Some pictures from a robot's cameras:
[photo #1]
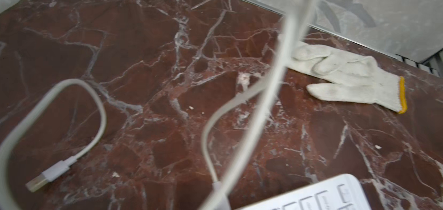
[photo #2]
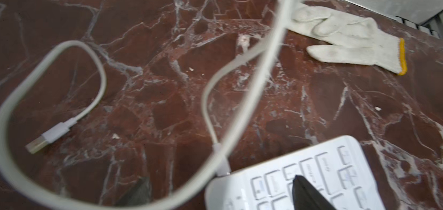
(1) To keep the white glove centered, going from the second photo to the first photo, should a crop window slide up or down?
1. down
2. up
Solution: 1.
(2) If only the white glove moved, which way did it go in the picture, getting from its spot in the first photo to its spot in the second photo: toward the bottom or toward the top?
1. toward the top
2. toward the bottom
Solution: 1.
